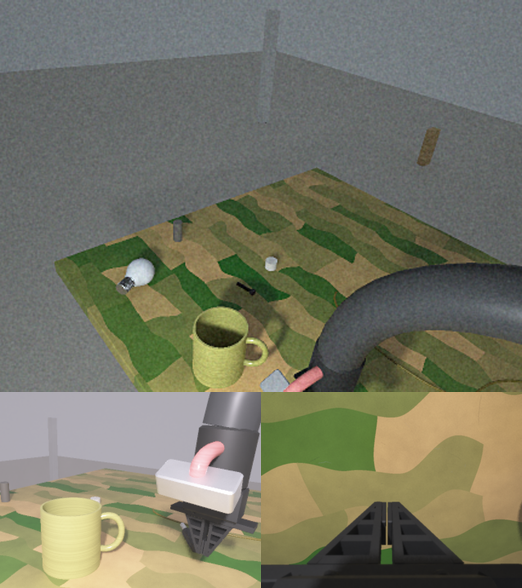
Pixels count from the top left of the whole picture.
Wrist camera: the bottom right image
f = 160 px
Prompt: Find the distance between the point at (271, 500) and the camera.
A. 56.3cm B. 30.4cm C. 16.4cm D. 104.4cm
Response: C. 16.4cm

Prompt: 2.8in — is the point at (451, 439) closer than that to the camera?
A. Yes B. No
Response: B. No

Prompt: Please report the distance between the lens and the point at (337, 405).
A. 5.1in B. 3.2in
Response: A. 5.1in

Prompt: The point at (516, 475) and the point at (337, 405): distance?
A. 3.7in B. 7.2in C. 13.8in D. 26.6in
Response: B. 7.2in

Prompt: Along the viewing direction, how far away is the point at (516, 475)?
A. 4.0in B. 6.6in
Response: B. 6.6in

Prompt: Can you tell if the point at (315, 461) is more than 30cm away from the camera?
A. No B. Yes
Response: A. No

